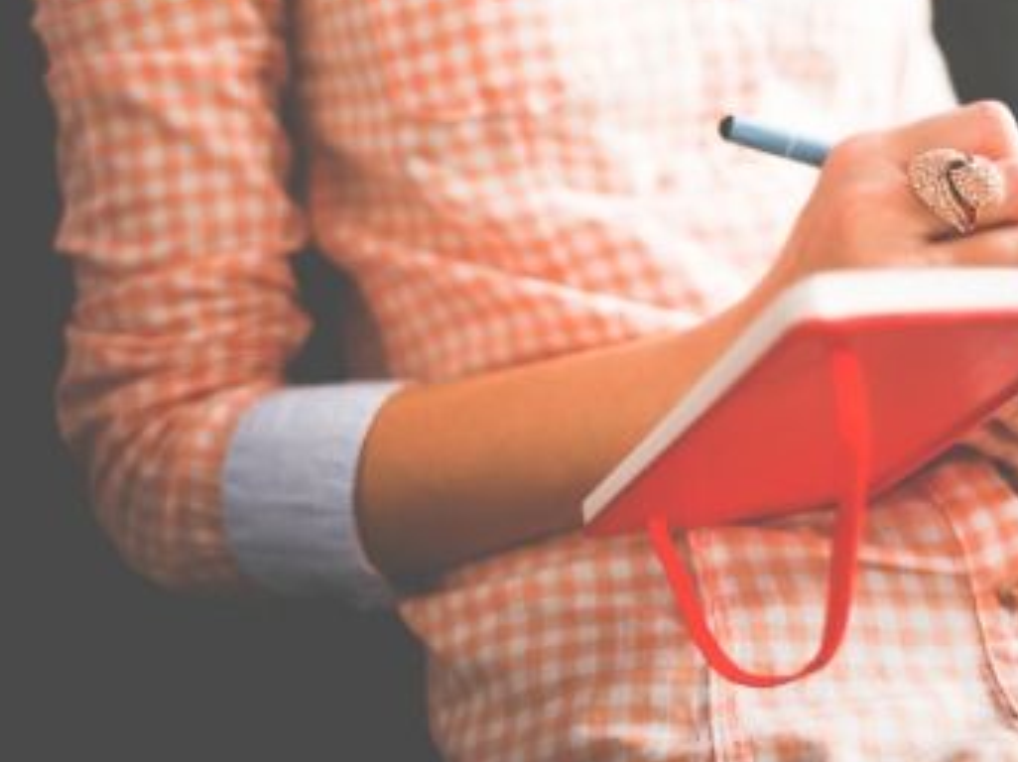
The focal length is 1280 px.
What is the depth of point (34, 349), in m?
0.514
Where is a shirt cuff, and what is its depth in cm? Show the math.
Position in the image: (305, 492)
Endpoints: (305, 388), (305, 593)
Size in the image = 593 - 388 = 205 px
Actual size ≈ 7.3 cm
Depth = focal length · actual size / size in the image = 1280 · 7.3 / 205 = 45.6 cm
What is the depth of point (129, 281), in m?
0.457
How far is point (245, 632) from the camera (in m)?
0.513
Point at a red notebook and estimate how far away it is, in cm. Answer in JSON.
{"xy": [864, 397], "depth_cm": 30.0}
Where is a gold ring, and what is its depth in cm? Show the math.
Position in the image: (956, 186)
Endpoints: (909, 165), (998, 203)
Size in the image = √((998 - 909)² + (203 - 165)²) = 97 px
Actual size ≈ 2.9 cm
Depth = focal length · actual size / size in the image = 1280 · 2.9 / 97 = 38.3 cm
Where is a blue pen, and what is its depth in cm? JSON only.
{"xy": [820, 153], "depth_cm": 42.6}
